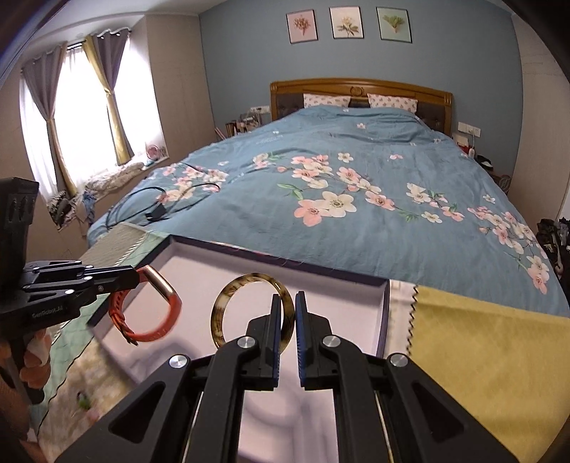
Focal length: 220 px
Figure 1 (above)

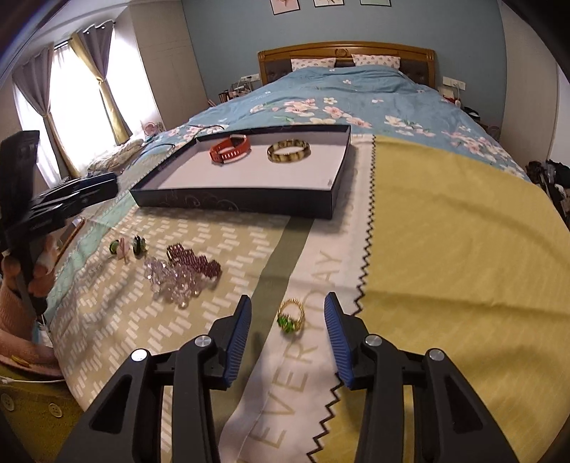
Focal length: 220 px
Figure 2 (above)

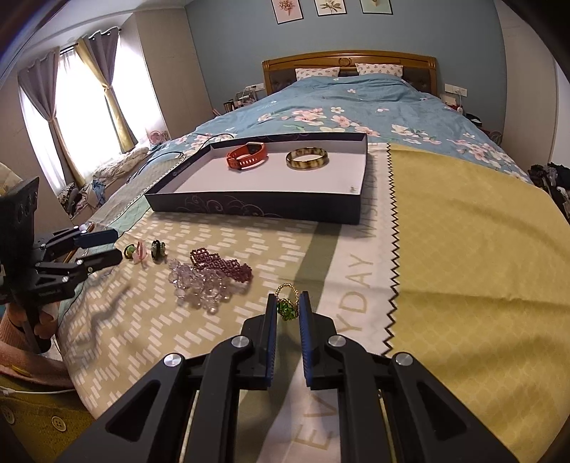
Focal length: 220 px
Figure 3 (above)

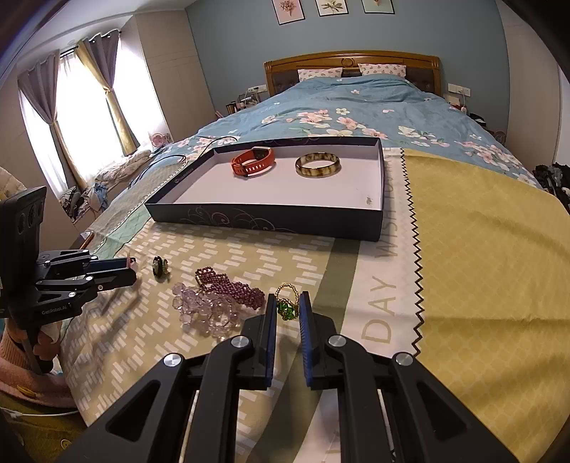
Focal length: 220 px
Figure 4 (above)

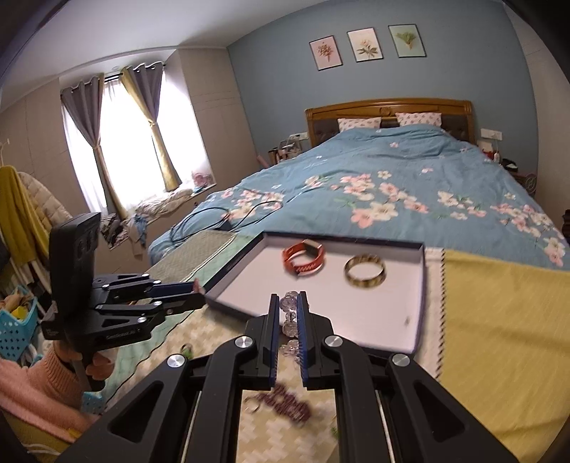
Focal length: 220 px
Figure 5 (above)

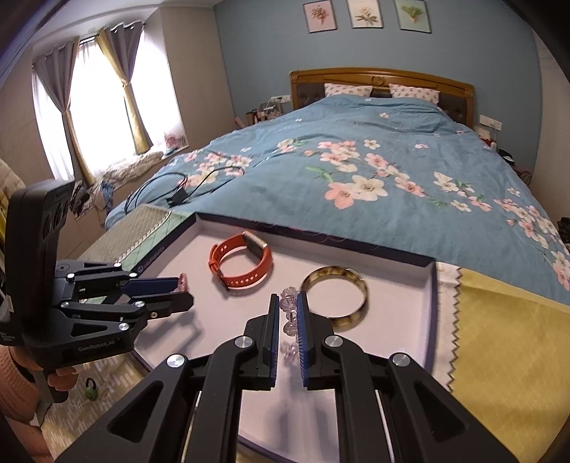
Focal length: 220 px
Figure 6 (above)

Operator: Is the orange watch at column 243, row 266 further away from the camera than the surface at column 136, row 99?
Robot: No.
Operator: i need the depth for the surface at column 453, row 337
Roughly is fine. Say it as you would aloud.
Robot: Thirteen centimetres.
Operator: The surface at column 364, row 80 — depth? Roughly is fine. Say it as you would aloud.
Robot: One hundred forty-five centimetres.
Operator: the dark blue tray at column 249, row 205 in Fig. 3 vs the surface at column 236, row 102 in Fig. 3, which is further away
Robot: The surface at column 236, row 102 in Fig. 3.
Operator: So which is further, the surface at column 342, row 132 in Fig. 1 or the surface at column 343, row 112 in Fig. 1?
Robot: The surface at column 343, row 112 in Fig. 1.
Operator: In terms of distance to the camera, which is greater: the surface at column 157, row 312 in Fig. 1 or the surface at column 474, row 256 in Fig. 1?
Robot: The surface at column 474, row 256 in Fig. 1.
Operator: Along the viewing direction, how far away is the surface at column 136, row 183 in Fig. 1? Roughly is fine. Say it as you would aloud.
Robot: One hundred seventy-eight centimetres.
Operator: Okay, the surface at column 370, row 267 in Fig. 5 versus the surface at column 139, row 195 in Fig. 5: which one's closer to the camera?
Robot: The surface at column 370, row 267 in Fig. 5.
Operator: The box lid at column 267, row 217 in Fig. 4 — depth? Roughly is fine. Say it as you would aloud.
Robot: Twenty centimetres.
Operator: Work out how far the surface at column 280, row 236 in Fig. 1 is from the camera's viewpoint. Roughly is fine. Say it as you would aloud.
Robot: Forty-four centimetres.
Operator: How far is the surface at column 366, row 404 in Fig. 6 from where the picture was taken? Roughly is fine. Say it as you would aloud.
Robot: Four centimetres.
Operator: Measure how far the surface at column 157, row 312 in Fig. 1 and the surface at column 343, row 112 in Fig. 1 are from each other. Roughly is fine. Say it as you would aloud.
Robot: One hundred eighty-four centimetres.
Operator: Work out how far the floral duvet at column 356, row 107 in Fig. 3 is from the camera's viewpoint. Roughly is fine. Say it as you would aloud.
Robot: Eighty-seven centimetres.
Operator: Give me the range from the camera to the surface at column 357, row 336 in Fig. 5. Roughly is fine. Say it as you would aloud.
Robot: Twenty-two centimetres.
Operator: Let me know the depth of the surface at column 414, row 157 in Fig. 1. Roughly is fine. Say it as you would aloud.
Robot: Eighty-three centimetres.
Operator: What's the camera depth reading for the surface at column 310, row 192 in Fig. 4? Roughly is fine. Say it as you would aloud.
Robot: Twenty-four centimetres.
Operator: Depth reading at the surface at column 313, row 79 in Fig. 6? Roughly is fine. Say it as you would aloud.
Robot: One hundred sixty-eight centimetres.
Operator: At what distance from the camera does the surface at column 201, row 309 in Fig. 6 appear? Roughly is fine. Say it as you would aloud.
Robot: Twenty centimetres.
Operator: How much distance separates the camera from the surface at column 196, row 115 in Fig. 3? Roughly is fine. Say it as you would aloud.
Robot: Two hundred thirty centimetres.
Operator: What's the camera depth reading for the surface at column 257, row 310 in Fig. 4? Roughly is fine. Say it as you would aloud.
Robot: Fifteen centimetres.
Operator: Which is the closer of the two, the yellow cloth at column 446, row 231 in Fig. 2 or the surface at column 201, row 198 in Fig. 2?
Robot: The yellow cloth at column 446, row 231 in Fig. 2.
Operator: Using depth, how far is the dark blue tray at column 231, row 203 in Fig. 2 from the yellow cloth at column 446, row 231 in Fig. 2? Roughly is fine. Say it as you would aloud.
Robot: Twenty-one centimetres.
